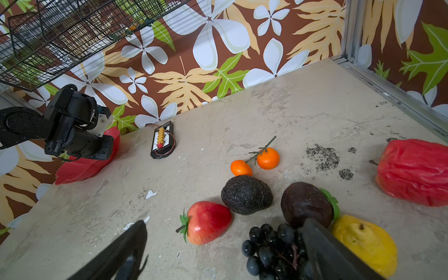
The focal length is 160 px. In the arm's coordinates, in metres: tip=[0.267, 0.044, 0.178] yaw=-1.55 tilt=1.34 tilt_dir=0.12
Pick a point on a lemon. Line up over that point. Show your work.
Lemon: pixel (363, 242)
Where the gripper would land: (266, 275)
Error right in the picture ≈ 0.100 m
Error up in the picture ≈ 0.015 m
Picture right, in the arm's axes = (cos(yaw), sin(yaw)) = (cos(-1.55), sin(-1.55)) = (0.021, -1.000)
Picture up, in the arm's axes = (-sin(yaw), cos(yaw)) = (1.000, 0.021)
Move = error right * picture right + error up * picture up = 0.100 * (0.021, -1.000) + 0.015 * (1.000, 0.021) = (0.017, -0.100) m
Target = tip + move = (0.267, 0.044) + (0.017, -0.100) = (0.284, -0.056) m
Distance to move = sqrt(0.017^2 + (-0.100)^2) = 0.101 m
Lined up already (within 0.02 m)? 0.101 >= 0.02, so no
